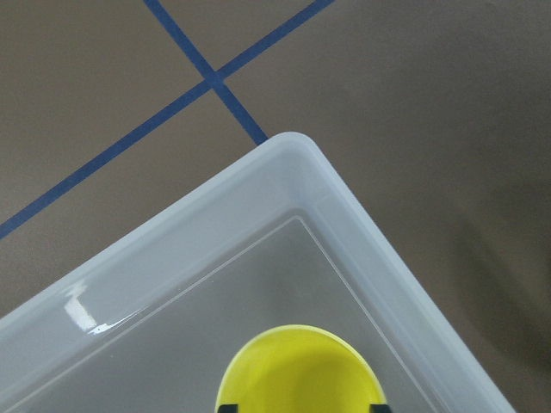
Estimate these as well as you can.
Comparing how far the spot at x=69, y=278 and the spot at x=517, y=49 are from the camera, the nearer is the spot at x=69, y=278.
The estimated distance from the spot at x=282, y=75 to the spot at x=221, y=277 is 16 centimeters.
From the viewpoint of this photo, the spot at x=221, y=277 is 27 centimeters away.
